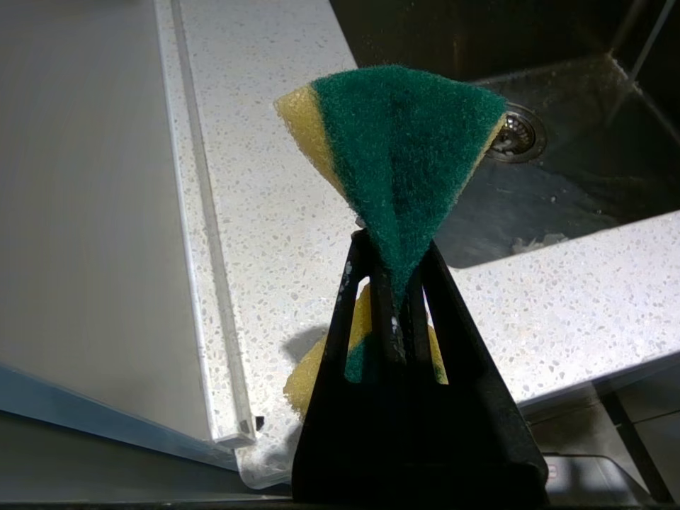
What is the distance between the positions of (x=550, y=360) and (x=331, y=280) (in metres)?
0.158

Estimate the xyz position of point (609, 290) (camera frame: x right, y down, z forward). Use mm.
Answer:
(191, 25, 321)

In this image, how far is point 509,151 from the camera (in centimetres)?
67.9

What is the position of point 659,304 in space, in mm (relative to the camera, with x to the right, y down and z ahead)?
(223, 35, 314)

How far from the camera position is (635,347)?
30.0 cm

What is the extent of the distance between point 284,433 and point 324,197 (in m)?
0.180

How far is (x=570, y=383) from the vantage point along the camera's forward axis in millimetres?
291

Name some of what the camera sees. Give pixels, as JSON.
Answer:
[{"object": "green-and-yellow sponge", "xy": [394, 149]}]

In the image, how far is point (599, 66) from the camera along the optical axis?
0.752 metres

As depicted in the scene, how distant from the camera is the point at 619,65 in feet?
2.459

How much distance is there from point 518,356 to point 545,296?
0.051 metres

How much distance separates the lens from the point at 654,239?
33.9 cm

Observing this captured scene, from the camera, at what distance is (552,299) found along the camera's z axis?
0.320 metres

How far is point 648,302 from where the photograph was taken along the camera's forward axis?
12.39 inches
